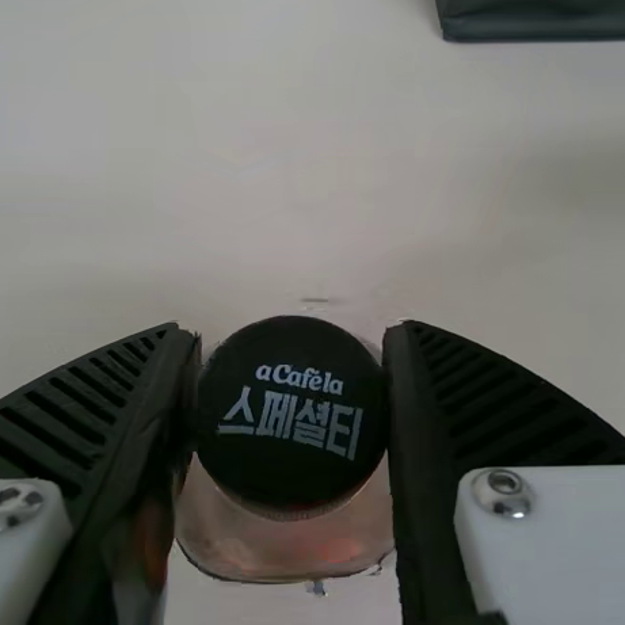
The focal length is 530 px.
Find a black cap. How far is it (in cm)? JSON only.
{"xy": [293, 414], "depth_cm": 10.4}
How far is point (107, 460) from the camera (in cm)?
8.0
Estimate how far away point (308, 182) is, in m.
0.318
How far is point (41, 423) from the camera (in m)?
0.086
